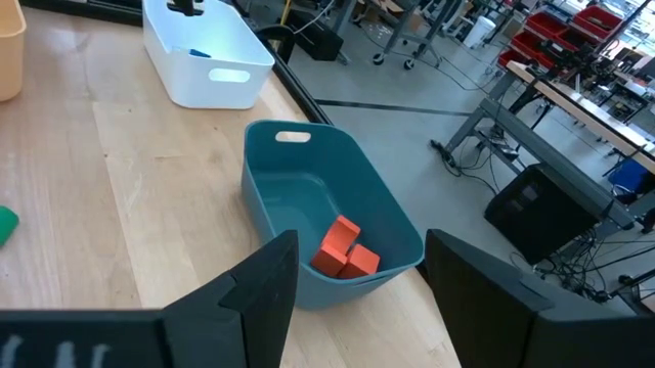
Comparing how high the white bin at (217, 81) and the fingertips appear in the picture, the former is higher.
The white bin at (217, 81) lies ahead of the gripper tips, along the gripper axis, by 353 mm.
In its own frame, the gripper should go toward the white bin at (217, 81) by 155 mm to the left and 34 mm up.
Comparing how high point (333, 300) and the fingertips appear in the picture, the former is lower.
